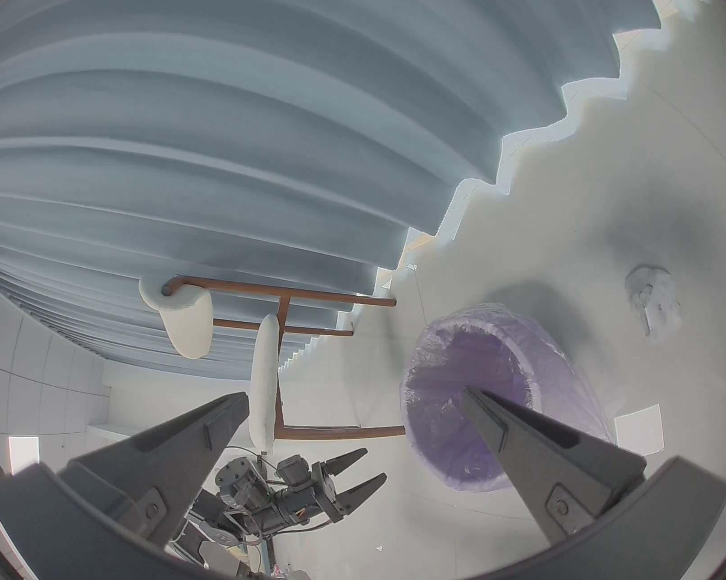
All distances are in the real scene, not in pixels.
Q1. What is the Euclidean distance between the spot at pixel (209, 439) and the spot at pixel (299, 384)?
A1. 183.3 cm

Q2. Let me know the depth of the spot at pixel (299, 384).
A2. 170.7 cm

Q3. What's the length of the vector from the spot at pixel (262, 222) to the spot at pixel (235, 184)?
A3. 12.2 cm

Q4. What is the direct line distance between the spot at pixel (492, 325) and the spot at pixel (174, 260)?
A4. 86.3 cm

